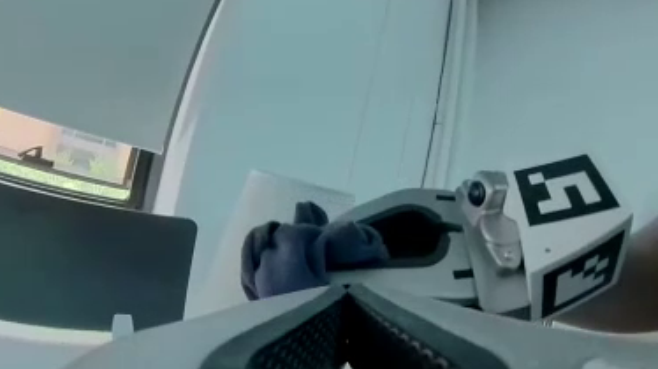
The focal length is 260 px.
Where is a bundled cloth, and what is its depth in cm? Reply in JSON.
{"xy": [287, 253], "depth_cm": 13.2}
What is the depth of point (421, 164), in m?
1.206
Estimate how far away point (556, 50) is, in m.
1.184
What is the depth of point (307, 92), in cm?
74.3
